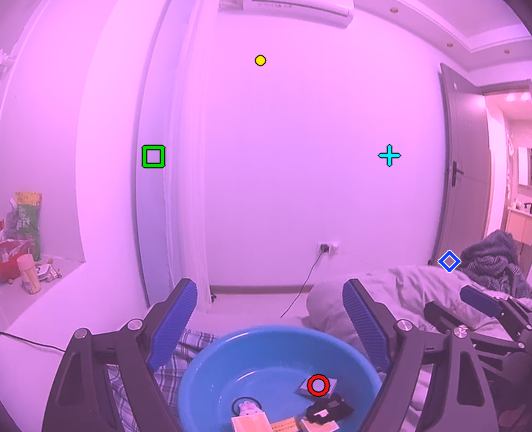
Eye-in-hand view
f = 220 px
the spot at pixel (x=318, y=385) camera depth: 12.5 inches
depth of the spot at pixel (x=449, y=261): 56.7 inches
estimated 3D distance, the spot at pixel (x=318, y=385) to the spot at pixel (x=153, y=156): 32.2 inches
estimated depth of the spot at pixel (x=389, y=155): 53.7 inches
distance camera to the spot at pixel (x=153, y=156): 26.2 inches
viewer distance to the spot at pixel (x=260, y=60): 45.8 inches
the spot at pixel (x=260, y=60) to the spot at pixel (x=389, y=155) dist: 44.8 inches
